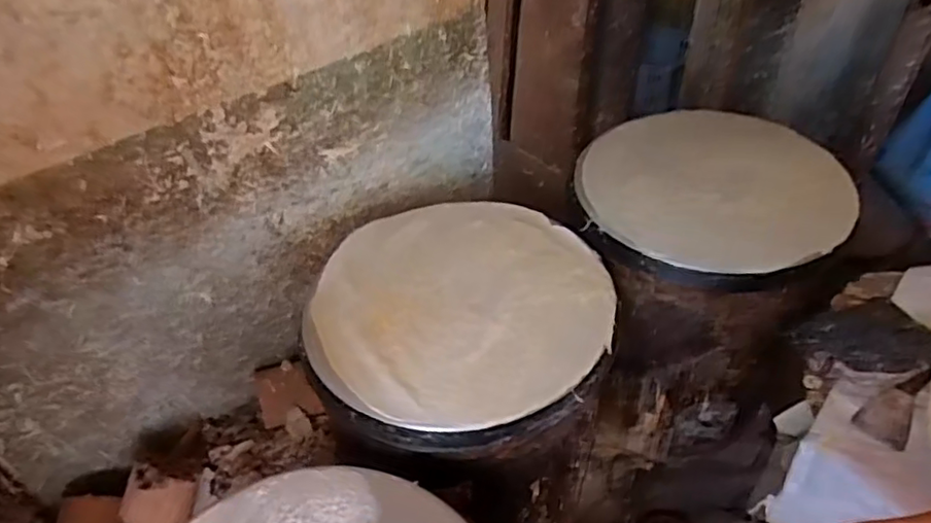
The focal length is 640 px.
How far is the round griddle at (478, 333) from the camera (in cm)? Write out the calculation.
Endpoints: (301, 323), (616, 321)
Actual size ≈ 38.0 cm
Size in pixels = √((616 − 301)² + (323 − 321)²) = 315 px
Distance from the camera = focal length × actual size / size in pixels = 640 × 38.0 / 315 = 77.2 cm
